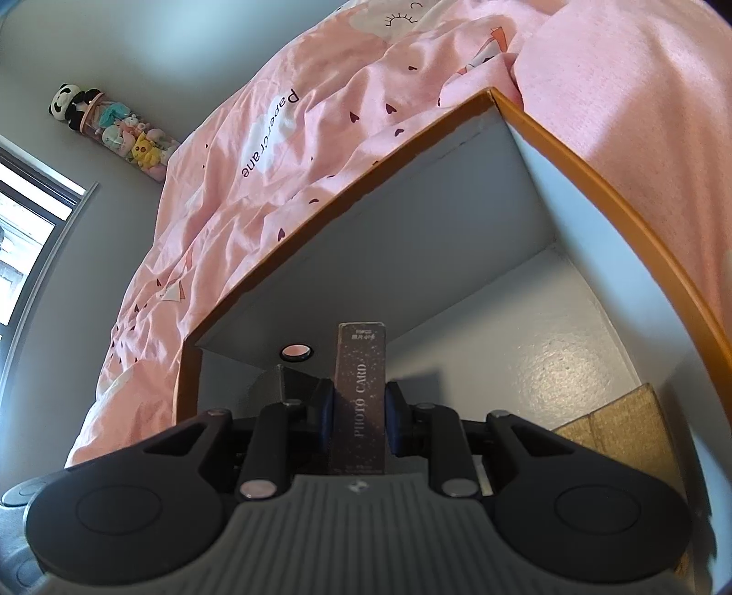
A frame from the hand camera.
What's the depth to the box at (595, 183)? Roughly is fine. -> 0.07 metres
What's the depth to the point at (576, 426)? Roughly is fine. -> 0.10 metres
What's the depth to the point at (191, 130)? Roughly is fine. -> 1.66 metres
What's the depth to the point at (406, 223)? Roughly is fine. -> 0.16 metres
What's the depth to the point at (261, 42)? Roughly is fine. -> 1.30 metres
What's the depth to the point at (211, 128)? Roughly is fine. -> 0.82 metres
